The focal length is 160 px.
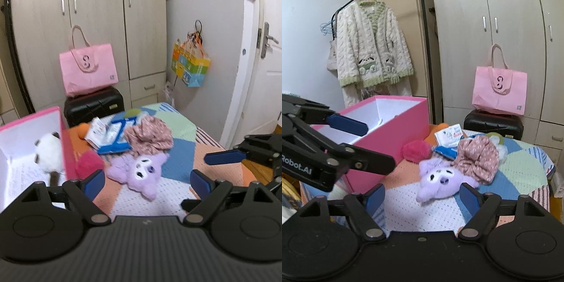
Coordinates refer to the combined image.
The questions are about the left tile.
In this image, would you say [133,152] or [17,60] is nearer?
[133,152]

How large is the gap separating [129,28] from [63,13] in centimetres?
47.1

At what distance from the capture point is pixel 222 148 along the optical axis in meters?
0.367

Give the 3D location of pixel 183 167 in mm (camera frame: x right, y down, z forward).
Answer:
(89, 57, 331)

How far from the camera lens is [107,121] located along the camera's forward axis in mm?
472

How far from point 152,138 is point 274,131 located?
1762 mm

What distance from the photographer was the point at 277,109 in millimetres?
1099

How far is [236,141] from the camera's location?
1051 millimetres

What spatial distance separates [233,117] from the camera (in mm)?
900

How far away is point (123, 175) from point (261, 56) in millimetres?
958

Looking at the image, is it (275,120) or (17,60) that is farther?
(275,120)

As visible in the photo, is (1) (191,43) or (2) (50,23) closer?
(2) (50,23)

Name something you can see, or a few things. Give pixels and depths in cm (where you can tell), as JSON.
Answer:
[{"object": "white plush", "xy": [48, 152], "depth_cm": 29.8}, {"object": "pink box", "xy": [66, 139]}, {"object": "pink patterned cloth", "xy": [150, 137], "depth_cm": 33.4}, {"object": "purple plush", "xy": [140, 171], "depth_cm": 28.7}, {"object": "blue-and-white packet", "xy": [111, 137], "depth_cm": 39.2}]

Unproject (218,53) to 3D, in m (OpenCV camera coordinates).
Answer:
(0.440, -0.494, 0.747)

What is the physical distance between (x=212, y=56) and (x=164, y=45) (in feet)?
1.577

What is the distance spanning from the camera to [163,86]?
1359mm

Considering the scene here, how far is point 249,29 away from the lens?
0.538 meters

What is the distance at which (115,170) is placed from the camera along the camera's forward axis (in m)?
0.293
